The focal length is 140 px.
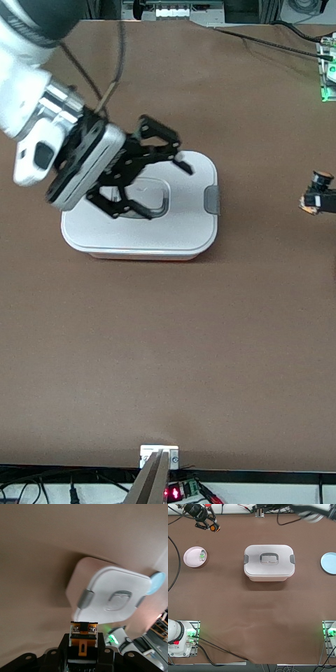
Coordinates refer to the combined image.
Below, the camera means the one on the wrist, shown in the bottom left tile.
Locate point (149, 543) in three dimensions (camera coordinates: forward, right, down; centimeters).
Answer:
(64.5, 32.3, -22.1)

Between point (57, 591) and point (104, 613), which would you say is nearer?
point (104, 613)

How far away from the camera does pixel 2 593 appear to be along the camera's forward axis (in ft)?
1.462

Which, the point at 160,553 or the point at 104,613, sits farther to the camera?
the point at 160,553

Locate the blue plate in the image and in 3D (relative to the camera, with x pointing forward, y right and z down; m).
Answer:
[157,579], at (0.870, 0.487, -0.057)

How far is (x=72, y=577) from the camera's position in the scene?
50.1cm

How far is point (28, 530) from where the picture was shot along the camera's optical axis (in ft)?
1.233

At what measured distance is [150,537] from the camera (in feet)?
2.046

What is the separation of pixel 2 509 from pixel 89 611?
0.353 m

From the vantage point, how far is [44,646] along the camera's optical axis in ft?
2.395

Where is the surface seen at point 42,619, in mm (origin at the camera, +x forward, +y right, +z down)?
(597, -179, 134)

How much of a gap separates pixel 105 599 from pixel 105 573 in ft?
0.357

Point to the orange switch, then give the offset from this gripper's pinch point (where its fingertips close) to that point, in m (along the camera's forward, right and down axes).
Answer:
(83,634), offset (-0.028, 0.000, -0.017)

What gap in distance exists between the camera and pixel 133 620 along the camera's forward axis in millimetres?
1144

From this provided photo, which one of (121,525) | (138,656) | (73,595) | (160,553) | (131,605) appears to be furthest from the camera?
(160,553)

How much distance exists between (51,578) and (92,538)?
0.673 feet

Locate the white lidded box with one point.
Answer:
[112, 593]

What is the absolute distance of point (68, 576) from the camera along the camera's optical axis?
52.9cm

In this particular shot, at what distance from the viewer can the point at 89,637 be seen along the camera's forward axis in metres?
0.133

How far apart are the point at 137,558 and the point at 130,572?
28.2cm
